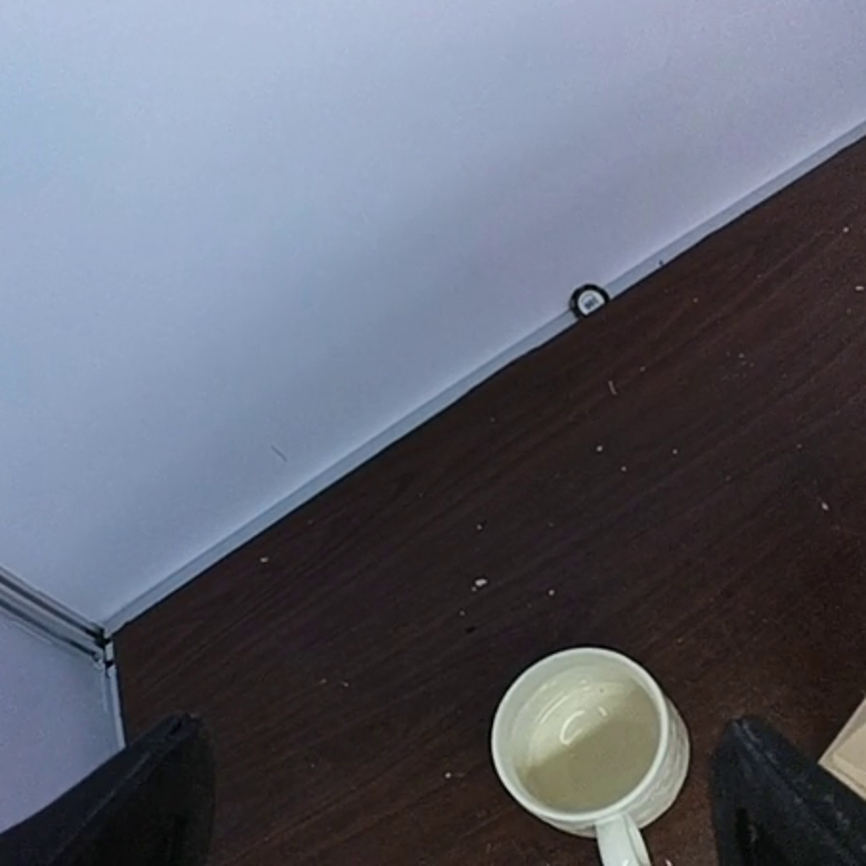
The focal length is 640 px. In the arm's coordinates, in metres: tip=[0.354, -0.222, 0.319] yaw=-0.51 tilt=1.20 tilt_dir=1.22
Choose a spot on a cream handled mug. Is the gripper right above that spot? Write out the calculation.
Cream handled mug: at (589, 746)
Spot straight below the gripper: (656, 855)
Error right in the image ≈ -0.031 m
Error up in the image ≈ 0.070 m
Image right, in the arm's axes = (cos(yaw), sin(yaw)) = (cos(-0.51), sin(-0.51)) = (0.873, -0.488)
Image up, in the arm's axes = (-sin(yaw), cos(yaw)) = (0.488, 0.873)
Move = error right × image right + error up × image up = -0.031 × (0.873, -0.488) + 0.070 × (0.488, 0.873) = (0.007, 0.076) m
New position = tip + move = (0.354, -0.222) + (0.007, 0.076) = (0.361, -0.146) m
Distance to move = √(0.007² + 0.076²) = 0.076 m
Lined up (within 0.02 m)? 0.076 ≥ 0.02, so no
